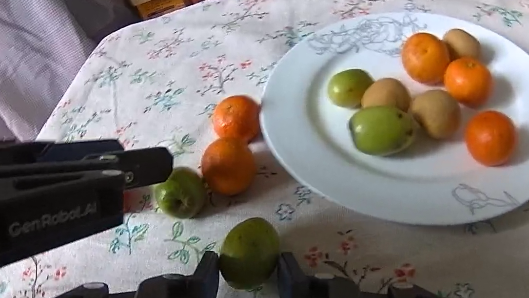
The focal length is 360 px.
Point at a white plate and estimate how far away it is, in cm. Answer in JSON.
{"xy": [431, 182], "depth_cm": 16.9}
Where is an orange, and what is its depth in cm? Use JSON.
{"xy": [491, 134], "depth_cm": 15.3}
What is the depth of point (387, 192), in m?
0.170
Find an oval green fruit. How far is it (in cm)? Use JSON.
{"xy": [250, 246], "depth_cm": 14.0}
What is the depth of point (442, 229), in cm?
15.8
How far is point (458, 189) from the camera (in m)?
0.158
